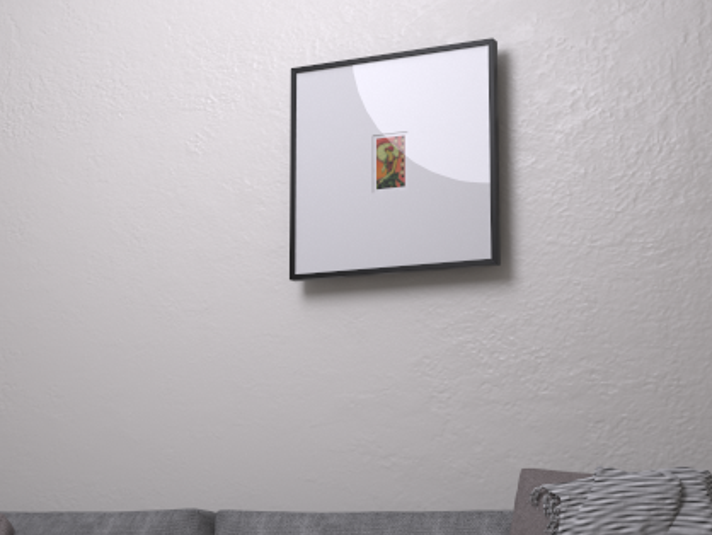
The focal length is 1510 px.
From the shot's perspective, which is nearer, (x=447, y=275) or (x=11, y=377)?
(x=447, y=275)

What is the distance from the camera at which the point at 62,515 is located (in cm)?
385

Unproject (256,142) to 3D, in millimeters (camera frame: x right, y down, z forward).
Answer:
(-274, -343, 4141)

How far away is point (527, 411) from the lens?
12.1ft

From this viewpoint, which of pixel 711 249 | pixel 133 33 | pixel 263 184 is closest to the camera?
pixel 711 249

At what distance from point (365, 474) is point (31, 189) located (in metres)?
1.38

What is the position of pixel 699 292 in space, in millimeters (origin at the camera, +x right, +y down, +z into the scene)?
(803, 58, 3551)

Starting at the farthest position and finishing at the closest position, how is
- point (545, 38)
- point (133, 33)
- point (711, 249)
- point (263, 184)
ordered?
point (133, 33)
point (263, 184)
point (545, 38)
point (711, 249)

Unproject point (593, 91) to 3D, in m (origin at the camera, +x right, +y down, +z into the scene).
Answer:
(0.58, -0.43, 3.74)

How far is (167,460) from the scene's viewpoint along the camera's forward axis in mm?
4110

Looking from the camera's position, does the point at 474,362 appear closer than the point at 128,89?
Yes

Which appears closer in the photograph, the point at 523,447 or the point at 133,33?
the point at 523,447

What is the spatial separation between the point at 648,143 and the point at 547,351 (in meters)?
0.56

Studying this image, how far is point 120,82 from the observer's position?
4.38 meters

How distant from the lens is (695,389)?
3.52 meters

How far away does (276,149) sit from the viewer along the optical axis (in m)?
4.11

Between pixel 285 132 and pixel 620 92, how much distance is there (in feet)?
3.05

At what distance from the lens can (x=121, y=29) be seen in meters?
4.40

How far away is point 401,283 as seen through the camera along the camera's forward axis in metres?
3.89

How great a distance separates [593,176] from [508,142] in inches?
9.6

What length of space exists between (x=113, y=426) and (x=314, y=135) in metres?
1.00

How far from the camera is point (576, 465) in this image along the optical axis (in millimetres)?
3615

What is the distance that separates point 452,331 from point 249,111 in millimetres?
876
